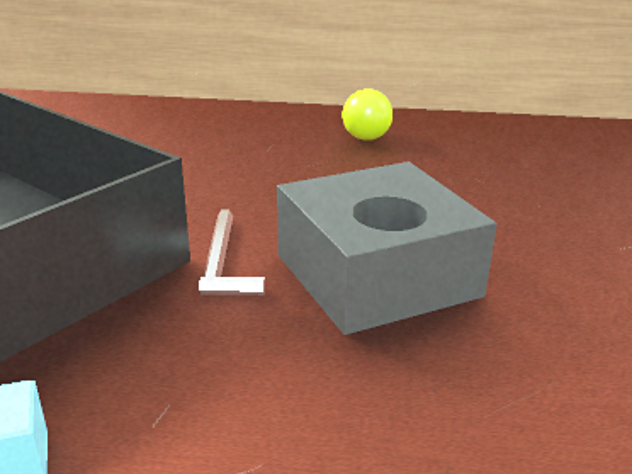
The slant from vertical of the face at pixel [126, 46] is 0 degrees.
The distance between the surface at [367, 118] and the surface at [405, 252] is 235 mm.
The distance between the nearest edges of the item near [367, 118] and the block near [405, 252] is 134 mm.
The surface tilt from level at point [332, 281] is 90 degrees.
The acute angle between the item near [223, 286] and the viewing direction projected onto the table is 1 degree.
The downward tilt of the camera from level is 29 degrees.
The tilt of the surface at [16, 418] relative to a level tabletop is 0 degrees.
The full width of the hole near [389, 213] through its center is 39 mm.
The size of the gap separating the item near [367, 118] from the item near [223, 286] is 155 mm.
